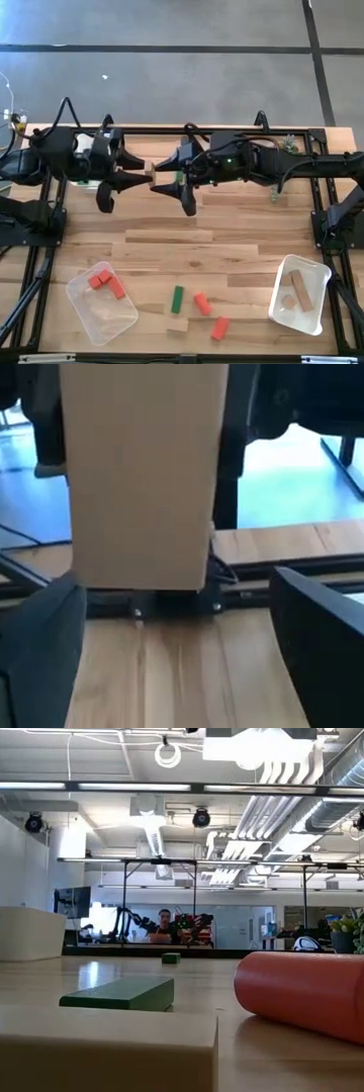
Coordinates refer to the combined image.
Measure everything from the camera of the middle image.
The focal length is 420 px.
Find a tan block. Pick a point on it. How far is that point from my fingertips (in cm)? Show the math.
Where the fingertips would meet: pixel (183, 584), depth: about 10.9 cm
Tan block: pixel (141, 434), depth: about 8.1 cm
Forward = object depth - fingertip depth = 8.1 - 10.9 = -2.8 cm
Right of the fingertips: about -1.1 cm
Down from the fingertips: about -3.4 cm
Total distance = sqrt(forward^2 + right^2 + down^2) = sqrt((-2.8)^2 + (-1.1)^2 + (-3.4)^2) = 4.5 cm
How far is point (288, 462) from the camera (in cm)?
275.3
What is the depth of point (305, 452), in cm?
284.0
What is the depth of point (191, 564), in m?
0.093
